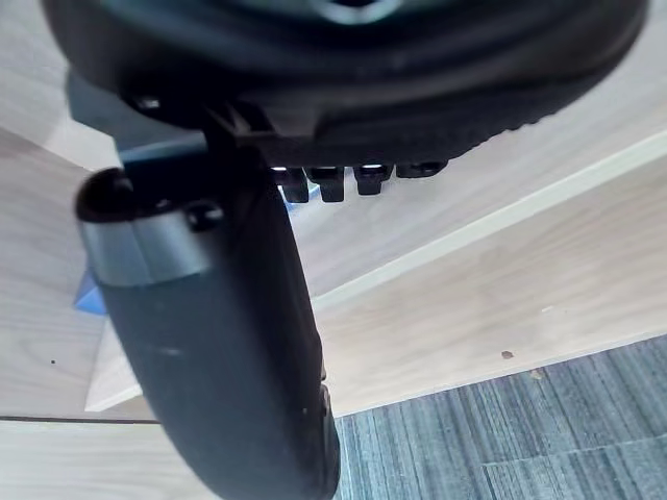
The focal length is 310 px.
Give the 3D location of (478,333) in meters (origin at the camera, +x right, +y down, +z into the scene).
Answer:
(0.219, 0.127, 0.495)

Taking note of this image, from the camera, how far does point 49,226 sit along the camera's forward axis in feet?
1.379

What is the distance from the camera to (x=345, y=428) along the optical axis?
645mm

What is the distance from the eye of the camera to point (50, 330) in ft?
1.225

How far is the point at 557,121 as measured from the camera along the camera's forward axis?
141mm

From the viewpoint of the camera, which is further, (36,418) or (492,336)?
(492,336)

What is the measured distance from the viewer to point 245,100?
49mm

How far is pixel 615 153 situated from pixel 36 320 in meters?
0.540

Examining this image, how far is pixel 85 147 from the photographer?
0.458 m

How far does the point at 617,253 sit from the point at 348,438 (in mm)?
558

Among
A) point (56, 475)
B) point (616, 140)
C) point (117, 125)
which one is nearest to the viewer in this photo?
point (117, 125)

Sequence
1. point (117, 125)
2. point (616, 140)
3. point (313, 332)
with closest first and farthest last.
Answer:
point (117, 125)
point (313, 332)
point (616, 140)

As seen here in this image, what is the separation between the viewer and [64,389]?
14.19 inches

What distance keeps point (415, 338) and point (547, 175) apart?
46.1 centimetres

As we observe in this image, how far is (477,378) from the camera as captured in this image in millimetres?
506

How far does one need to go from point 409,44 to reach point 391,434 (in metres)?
0.664

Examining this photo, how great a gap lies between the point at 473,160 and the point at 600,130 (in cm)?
5.1

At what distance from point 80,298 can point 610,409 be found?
70.1cm

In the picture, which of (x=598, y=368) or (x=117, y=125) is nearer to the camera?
(x=117, y=125)

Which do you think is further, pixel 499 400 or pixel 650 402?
pixel 499 400

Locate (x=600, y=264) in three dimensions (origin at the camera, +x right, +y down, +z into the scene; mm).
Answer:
(358, 15, 431)

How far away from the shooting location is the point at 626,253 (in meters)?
0.417

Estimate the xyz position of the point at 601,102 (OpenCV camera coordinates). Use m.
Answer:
(0.111, -0.064, 0.132)
